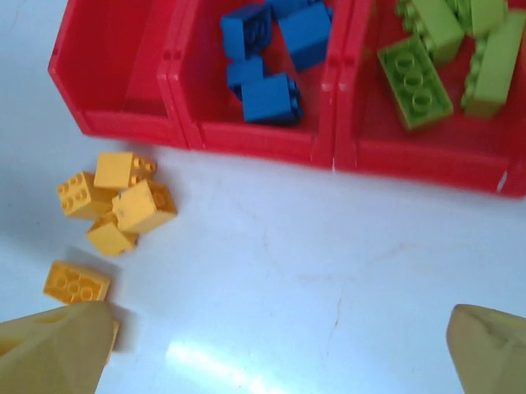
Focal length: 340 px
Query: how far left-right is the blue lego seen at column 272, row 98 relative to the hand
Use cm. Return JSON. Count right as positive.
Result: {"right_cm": -0.6}
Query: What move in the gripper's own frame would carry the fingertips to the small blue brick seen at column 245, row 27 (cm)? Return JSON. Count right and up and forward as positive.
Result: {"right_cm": -2.8, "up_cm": 7.3, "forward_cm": 23.9}
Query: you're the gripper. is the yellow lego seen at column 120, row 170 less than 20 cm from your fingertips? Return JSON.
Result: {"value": false}
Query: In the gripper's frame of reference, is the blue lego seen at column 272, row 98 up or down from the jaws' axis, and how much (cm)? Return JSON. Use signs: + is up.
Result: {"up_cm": 2.3}
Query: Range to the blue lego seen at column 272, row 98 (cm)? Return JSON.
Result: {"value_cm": 26.5}
